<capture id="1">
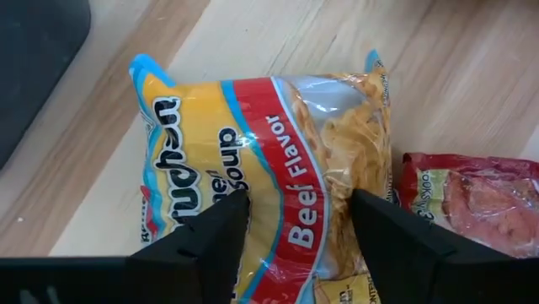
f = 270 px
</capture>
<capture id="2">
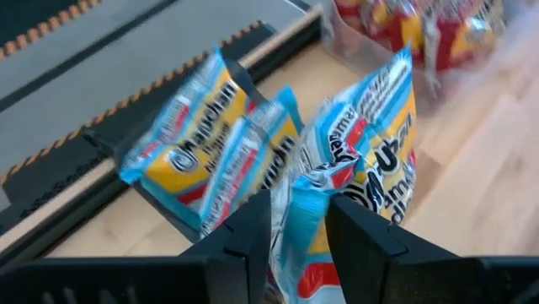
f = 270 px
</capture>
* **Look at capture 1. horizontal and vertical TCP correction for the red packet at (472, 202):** 74 mm to the right / 2 mm down
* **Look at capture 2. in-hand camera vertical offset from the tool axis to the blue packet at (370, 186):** 5 mm up
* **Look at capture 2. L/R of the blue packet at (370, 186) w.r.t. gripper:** right
